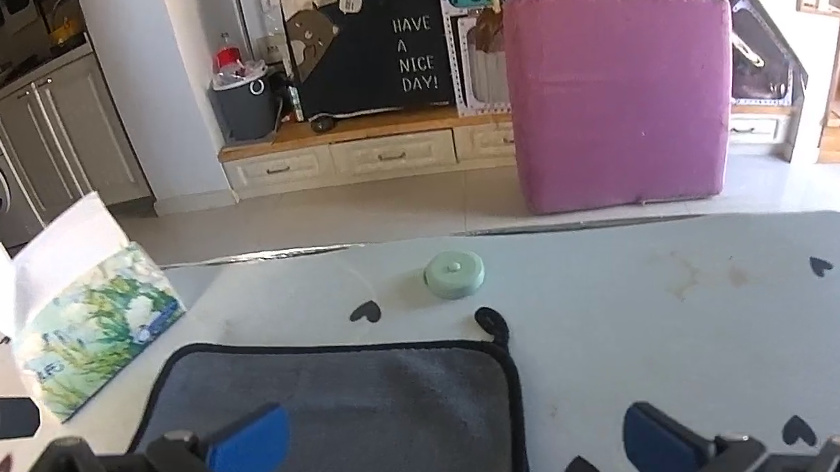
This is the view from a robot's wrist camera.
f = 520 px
Left or right: which direction should I push the tissue box near <93, 329> to widen its gap from the photo's centre line?
a. right b. left
-> b
Suppose the tissue box near <93, 329> gets flicked horizontally so it leaves the picture as soon as possible. Does it go right or left?
a. left b. right
-> a
